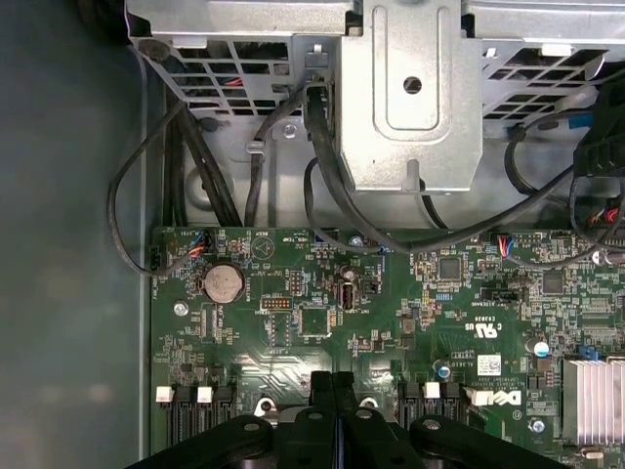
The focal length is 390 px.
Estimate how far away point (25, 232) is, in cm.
11.6
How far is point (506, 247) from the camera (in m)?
0.193
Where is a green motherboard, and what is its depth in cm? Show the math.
Position in the image: (450, 317)
Opposite edges: (151, 337), (618, 354)
Size in the image = √((618 − 151)² + (354 − 337)²) = 467 px
Real size ≈ 25.6 cm
Distance = focal length × real size / size in the image = 390 × 25.6 / 467 = 21.4 cm
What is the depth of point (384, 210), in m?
0.225
